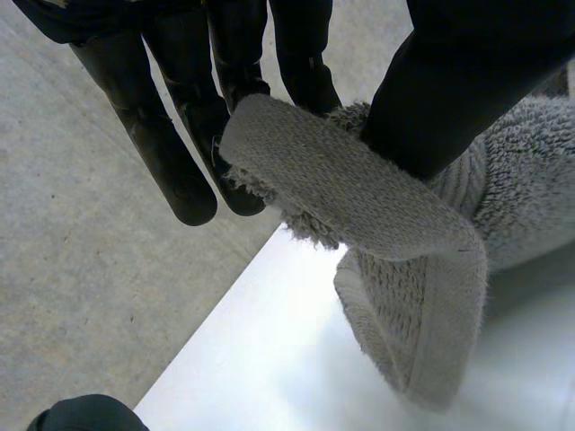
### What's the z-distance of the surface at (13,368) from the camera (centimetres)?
Roughly 50.5 centimetres.

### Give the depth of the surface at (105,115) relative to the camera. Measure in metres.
Estimated at 0.577 metres.

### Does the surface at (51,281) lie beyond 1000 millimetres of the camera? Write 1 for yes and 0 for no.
0

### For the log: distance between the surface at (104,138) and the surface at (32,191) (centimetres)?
~13.2 centimetres

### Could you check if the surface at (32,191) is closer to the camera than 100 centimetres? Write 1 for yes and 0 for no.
1

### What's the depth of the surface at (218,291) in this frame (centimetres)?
The camera is 64.9 centimetres from the surface at (218,291).

